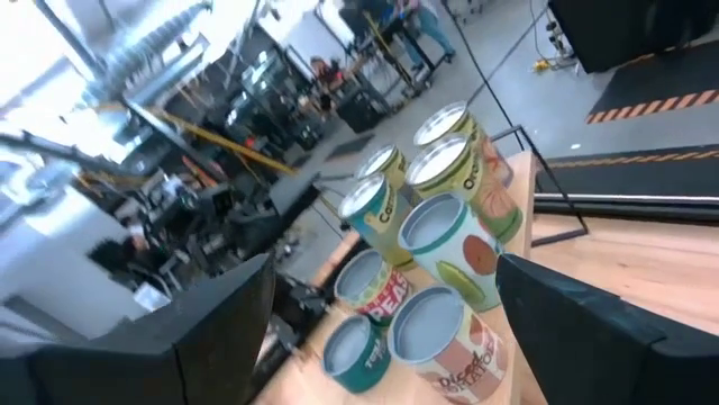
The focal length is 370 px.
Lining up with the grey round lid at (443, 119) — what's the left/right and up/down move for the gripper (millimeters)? Right: 84 mm / up: 3 mm
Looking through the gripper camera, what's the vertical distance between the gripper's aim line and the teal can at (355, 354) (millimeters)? Down: 187 mm
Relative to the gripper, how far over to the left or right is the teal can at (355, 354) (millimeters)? Left: 12 mm
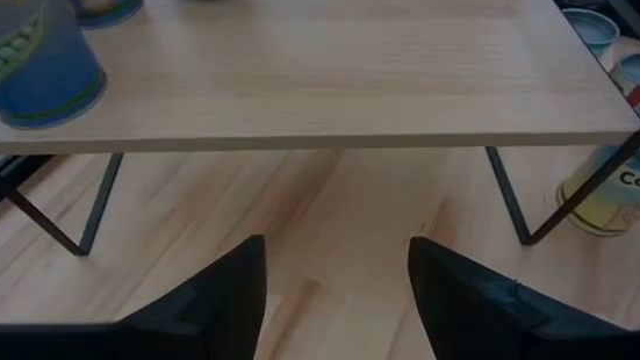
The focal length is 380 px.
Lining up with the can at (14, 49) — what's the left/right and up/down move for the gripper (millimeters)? Left: 157 mm / up: 59 mm
